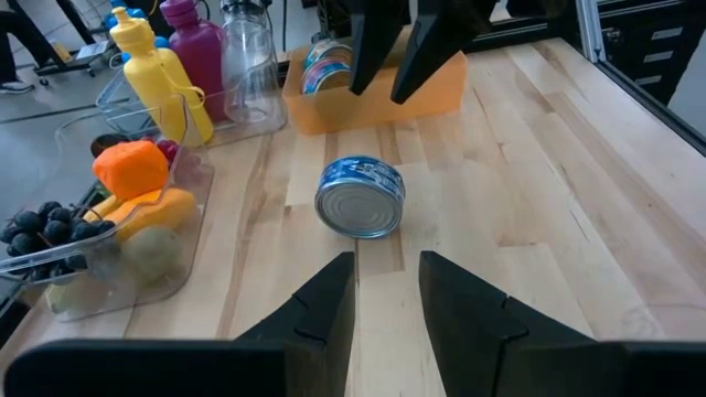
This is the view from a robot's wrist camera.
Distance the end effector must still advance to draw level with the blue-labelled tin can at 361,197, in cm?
Around 20.7 cm.
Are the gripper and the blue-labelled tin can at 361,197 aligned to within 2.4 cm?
No.
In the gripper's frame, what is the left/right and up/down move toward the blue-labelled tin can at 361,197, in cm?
0.6 cm to the left, then 5.1 cm down.
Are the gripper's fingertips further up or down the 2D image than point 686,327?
Up.
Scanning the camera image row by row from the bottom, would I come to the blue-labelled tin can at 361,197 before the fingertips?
No.
